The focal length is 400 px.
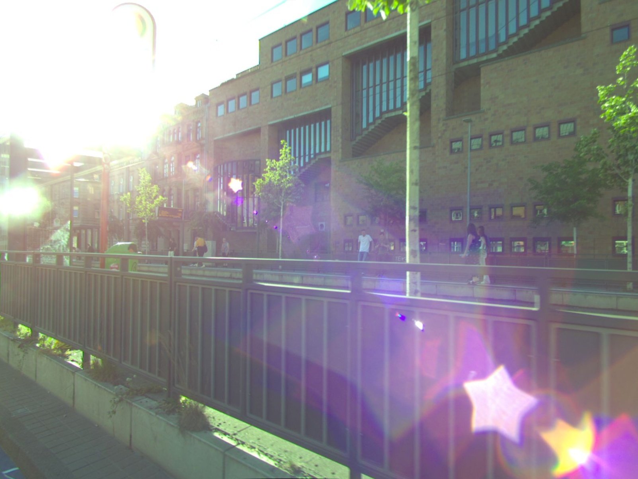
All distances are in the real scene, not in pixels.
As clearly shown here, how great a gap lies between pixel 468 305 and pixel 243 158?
3486 centimetres

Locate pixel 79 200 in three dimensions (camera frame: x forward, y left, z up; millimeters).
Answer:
(68630, 42849, 6722)

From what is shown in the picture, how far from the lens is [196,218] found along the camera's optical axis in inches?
1485

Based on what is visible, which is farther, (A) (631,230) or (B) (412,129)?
(A) (631,230)

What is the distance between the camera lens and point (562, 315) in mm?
8341

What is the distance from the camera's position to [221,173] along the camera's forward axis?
39278 mm

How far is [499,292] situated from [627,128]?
5170 millimetres

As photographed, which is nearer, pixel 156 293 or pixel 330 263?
pixel 156 293

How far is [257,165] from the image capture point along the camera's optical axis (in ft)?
125

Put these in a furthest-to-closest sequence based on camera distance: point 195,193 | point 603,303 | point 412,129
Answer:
point 195,193, point 603,303, point 412,129

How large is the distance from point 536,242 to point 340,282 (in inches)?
614

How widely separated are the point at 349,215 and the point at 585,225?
595 inches

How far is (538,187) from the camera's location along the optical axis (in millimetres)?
20774

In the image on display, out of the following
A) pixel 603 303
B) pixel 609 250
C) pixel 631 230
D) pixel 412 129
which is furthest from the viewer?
pixel 609 250

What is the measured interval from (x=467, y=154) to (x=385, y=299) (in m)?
18.4

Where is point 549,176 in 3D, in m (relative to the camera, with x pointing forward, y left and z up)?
(20.56, -11.38, 3.05)

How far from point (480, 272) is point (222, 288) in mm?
7956

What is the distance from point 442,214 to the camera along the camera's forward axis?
1065 inches

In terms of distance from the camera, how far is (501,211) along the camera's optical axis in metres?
28.5

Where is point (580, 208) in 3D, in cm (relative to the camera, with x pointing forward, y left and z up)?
(1914, -1198, 136)

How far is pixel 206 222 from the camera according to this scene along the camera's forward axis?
1483 inches

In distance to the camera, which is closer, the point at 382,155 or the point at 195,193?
the point at 382,155

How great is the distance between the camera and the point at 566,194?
19487mm
